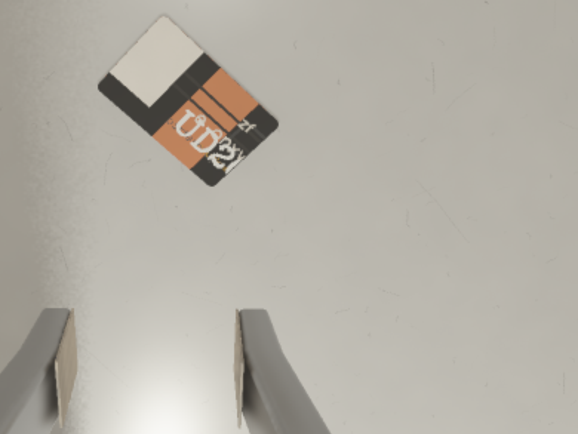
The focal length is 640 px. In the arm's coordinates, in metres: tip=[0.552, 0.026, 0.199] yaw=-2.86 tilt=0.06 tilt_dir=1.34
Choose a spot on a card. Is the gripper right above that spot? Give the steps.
Card: pixel (187, 102)
Going straight down, the gripper lands at: (185, 109)
Gap right in the picture ≈ 0.001 m
Gap up in the picture ≈ 0.004 m
Picture right, in the arm's axes = (cos(yaw), sin(yaw)) = (cos(-2.86), sin(-2.86)) = (-0.961, -0.278)
Picture up, in the arm's axes = (-sin(yaw), cos(yaw)) = (0.278, -0.961)
Move = gap right × picture right + gap up × picture up = 0.001 × (-0.961, -0.278) + 0.004 × (0.278, -0.961) = (0.000, -0.004) m
Goal = tip + move = (0.552, 0.026) + (0.000, -0.004) = (0.552, 0.022) m
Length of the move = √(0.000² + (-0.004)²) = 0.004 m
Lined up (within 0.02 m)? 0.004 < 0.02, so yes
